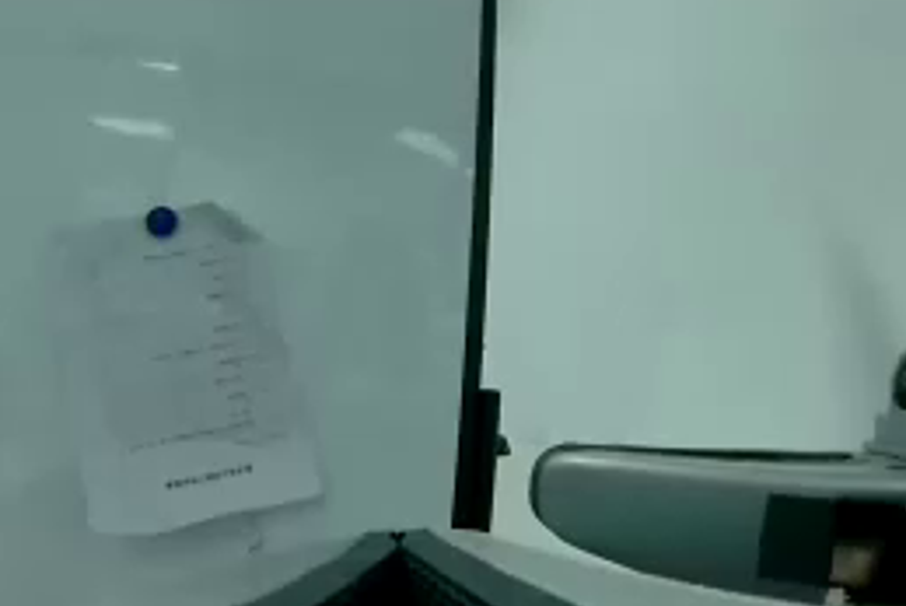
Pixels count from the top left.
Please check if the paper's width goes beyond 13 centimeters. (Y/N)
Y
